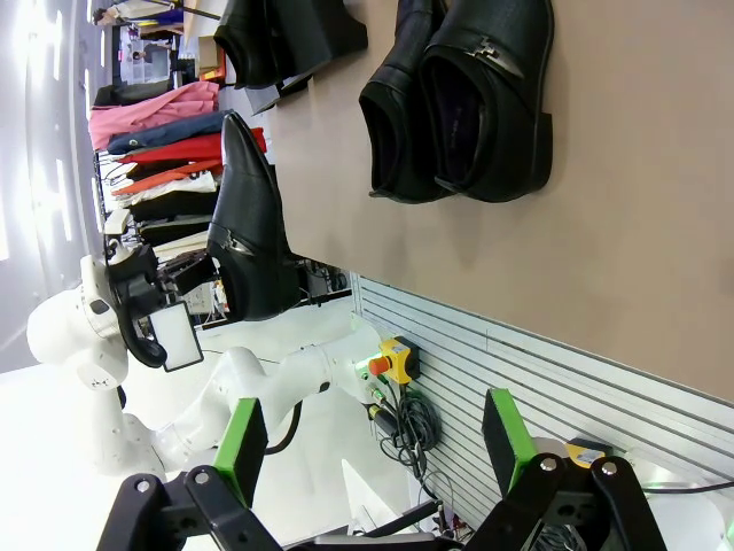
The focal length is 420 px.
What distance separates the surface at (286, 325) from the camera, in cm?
Around 131.9cm
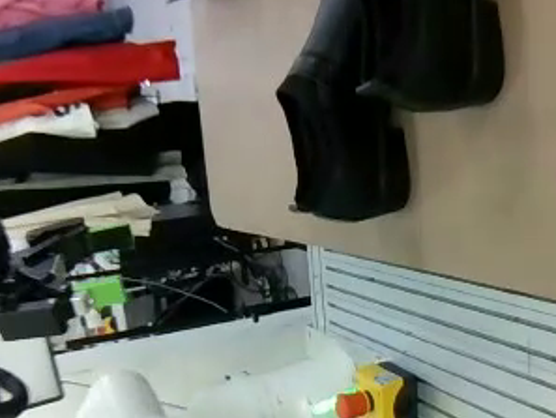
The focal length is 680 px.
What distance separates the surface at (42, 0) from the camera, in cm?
Around 201.2cm
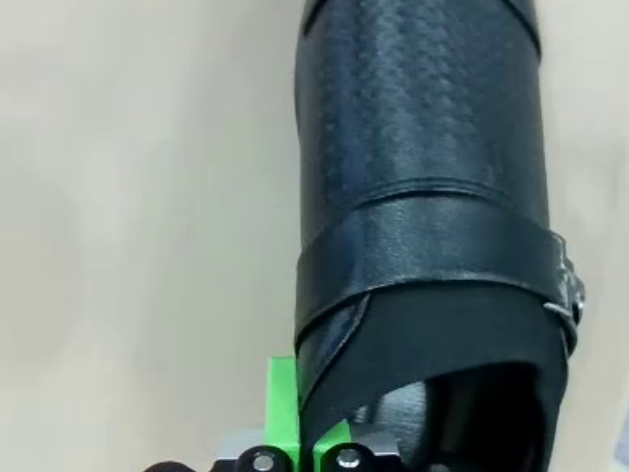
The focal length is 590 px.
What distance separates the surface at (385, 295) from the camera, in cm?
Around 11.7cm
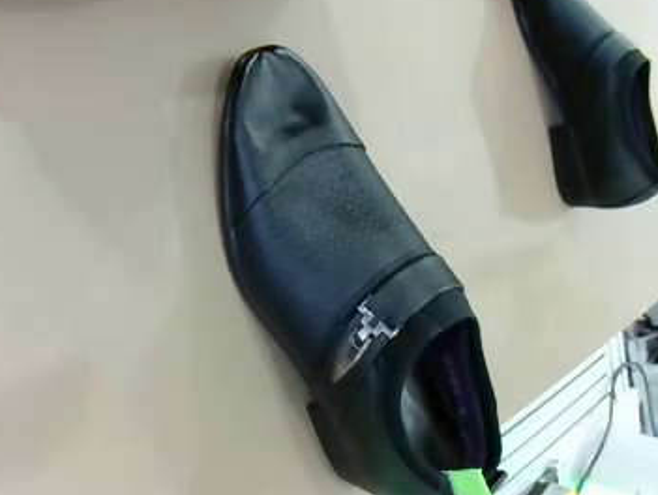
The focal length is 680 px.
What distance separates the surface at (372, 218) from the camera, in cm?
Around 35.8cm
